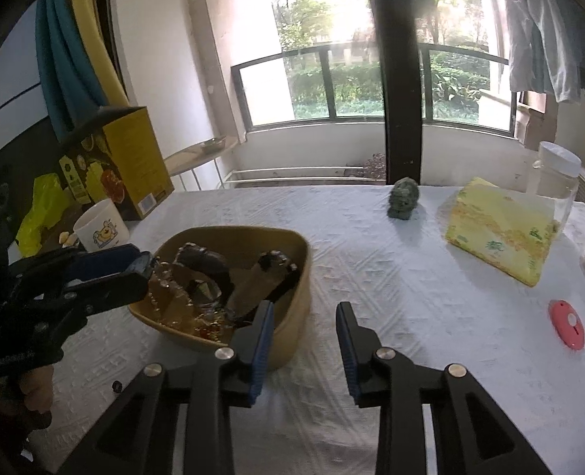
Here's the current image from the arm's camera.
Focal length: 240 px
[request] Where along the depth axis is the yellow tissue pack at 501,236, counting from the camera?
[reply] About 16.7 centimeters.
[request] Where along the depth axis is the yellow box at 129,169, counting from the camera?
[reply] About 38.7 centimeters.
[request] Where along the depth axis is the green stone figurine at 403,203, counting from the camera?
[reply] About 26.2 centimeters.
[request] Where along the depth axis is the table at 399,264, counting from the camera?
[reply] About 22.3 centimeters.
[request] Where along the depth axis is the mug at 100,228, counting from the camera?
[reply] About 32.1 centimeters.
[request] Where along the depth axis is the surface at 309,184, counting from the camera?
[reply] About 198.9 centimeters.
